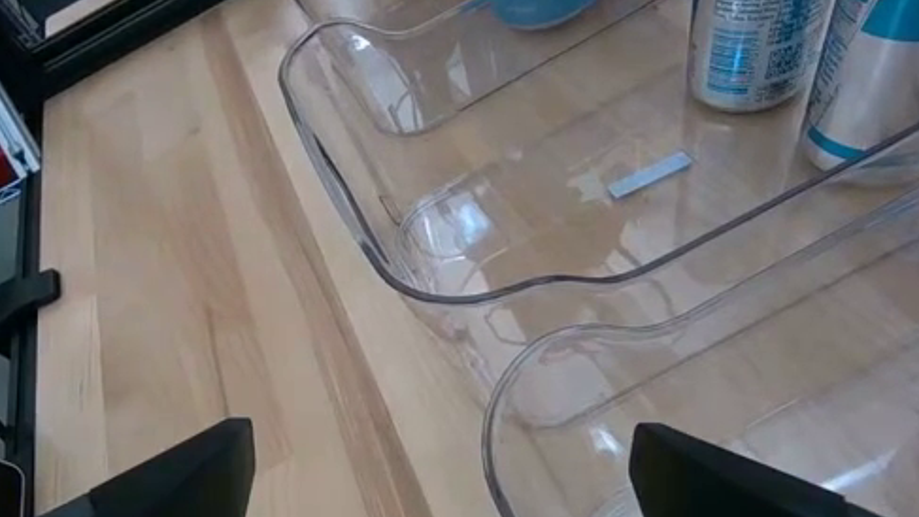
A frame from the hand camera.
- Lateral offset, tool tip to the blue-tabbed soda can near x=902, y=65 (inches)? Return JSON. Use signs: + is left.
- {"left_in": -6.4}
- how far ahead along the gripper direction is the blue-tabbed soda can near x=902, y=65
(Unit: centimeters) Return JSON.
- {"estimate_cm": 12.7}
